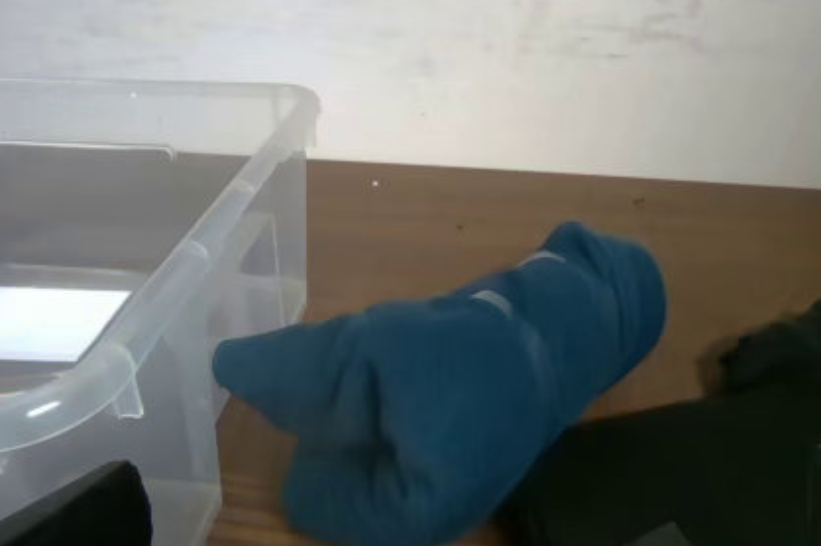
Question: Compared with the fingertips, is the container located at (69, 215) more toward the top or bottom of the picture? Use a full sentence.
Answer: The container located at (69, 215) is nearer the top of the picture than the fingertips.

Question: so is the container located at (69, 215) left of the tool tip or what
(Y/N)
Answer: Y

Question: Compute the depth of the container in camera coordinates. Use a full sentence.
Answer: The distance between the lens and the container is 428 mm.

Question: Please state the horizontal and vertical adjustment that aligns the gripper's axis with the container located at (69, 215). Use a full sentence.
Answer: The sideways and vertical offset from the gripper's axis to the container located at (69, 215) is 259 mm left and 77 mm down.

